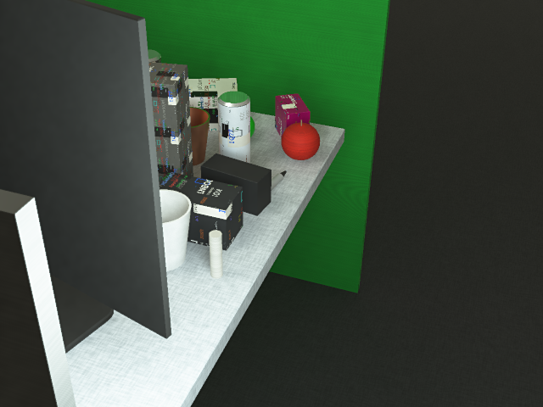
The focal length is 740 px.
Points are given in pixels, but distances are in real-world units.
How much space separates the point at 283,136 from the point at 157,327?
22.83 inches

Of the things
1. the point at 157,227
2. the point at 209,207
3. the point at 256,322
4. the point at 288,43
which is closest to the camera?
the point at 157,227

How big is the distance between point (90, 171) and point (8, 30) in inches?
5.84

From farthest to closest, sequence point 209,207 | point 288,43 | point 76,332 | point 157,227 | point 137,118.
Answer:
1. point 288,43
2. point 209,207
3. point 76,332
4. point 157,227
5. point 137,118

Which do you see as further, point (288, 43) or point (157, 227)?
point (288, 43)

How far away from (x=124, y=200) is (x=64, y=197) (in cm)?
9.4

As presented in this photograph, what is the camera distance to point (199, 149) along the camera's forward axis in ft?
4.123

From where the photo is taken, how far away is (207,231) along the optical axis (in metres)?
1.070

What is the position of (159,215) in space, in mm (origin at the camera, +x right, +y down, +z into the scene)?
(-104, 11, 681)

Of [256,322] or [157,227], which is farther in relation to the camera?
[256,322]

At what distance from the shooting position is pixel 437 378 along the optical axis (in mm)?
1686

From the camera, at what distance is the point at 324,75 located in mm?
1626

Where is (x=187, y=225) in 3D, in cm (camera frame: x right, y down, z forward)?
(-11.6, 3.0, 101.2)

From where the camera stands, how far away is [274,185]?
1.210 m

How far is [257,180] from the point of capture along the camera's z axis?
3.681 ft

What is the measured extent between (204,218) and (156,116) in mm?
169

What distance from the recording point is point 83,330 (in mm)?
925

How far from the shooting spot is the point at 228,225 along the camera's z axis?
3.486 feet

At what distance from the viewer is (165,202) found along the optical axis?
3.448 ft

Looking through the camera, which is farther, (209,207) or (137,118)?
(209,207)

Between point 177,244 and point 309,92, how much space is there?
747 mm

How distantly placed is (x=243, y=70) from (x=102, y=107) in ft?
3.505

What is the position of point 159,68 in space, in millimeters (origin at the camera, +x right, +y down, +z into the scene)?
(-168, -202, 1103)
